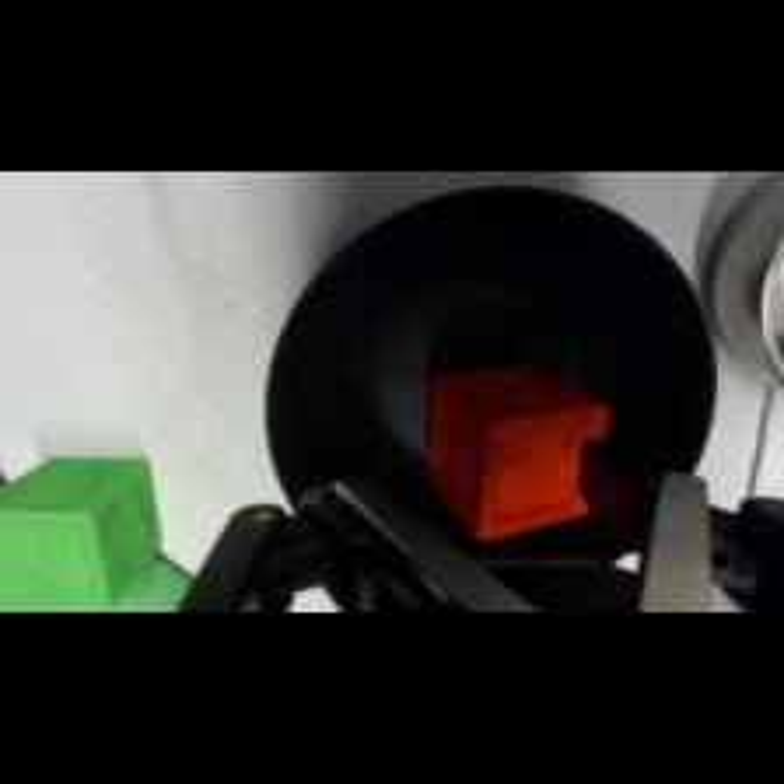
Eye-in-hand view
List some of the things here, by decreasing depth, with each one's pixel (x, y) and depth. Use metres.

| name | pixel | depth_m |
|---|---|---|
| black bowl | [565, 285] | 0.203 |
| green cube | [75, 533] | 0.194 |
| silver metal pot | [747, 299] | 0.187 |
| red cube | [505, 446] | 0.161 |

